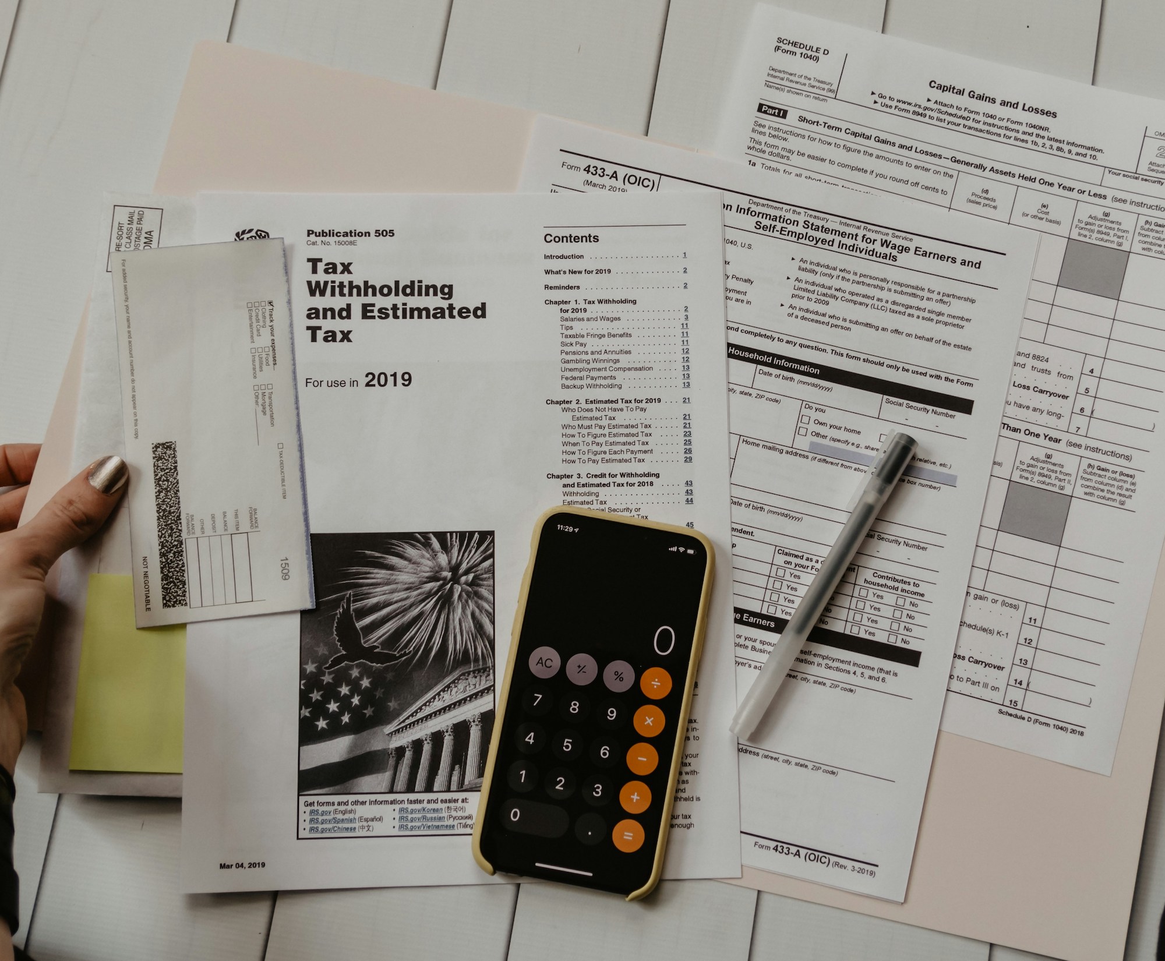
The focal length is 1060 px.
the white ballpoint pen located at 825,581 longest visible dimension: 13.7 centimetres.
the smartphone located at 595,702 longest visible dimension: 14.1 centimetres.
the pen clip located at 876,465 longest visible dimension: 3.8 centimetres.
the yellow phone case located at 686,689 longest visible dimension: 14.5 centimetres.
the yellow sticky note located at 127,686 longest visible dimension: 7.6 centimetres.
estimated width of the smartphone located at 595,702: 7.1 centimetres.
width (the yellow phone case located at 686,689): 7.1 centimetres.
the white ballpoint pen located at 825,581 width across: 0.9 centimetres.
